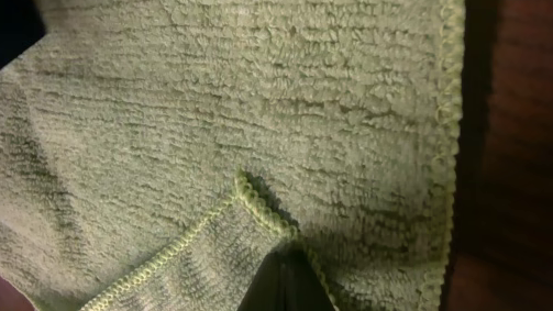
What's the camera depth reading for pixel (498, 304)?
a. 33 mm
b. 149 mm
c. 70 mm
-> c
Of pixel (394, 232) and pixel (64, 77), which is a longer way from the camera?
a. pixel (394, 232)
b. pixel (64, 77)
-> b
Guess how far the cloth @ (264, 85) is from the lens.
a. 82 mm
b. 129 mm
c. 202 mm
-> a
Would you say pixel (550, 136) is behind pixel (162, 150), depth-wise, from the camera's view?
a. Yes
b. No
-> b
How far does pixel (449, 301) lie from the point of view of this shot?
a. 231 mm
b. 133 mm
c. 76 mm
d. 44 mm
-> c
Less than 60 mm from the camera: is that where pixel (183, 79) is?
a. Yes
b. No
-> b
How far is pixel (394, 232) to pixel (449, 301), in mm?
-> 19 mm
